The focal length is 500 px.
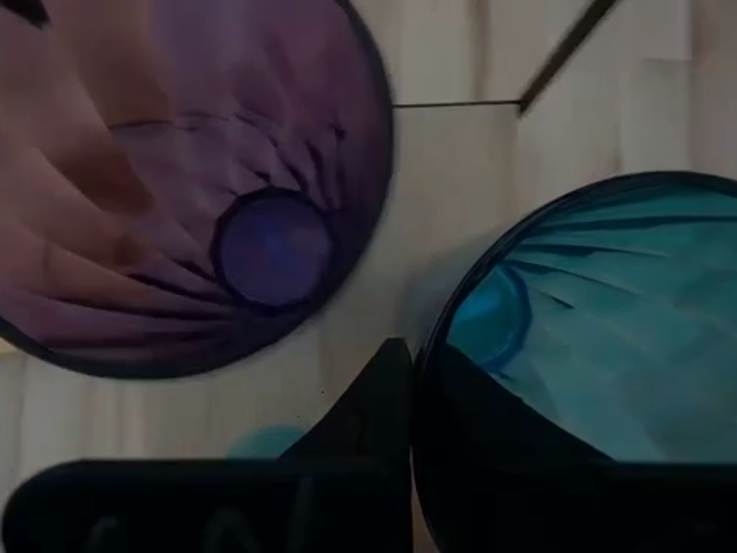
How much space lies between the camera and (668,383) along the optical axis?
132 mm

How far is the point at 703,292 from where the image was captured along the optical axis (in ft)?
0.404

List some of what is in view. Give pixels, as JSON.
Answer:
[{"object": "purple tumbler", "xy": [145, 185]}]

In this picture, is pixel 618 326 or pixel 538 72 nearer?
pixel 618 326

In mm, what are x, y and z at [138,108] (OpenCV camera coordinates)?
(-61, -44, 132)

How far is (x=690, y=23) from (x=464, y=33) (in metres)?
0.146

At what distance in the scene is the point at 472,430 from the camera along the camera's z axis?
67 millimetres

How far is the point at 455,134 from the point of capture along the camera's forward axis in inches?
10.08

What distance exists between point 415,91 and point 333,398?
0.608 ft

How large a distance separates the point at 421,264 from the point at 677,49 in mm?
226

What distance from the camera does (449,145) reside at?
0.838ft

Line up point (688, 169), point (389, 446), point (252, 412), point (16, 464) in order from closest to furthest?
1. point (389, 446)
2. point (252, 412)
3. point (16, 464)
4. point (688, 169)

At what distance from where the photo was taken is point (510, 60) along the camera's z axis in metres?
0.304

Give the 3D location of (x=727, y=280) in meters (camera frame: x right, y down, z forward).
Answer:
(0.085, 0.001, 0.116)

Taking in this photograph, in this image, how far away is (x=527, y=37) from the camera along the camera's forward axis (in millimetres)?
306

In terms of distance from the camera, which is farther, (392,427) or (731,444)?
(731,444)

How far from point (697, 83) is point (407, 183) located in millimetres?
209

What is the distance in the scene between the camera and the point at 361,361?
0.244 meters
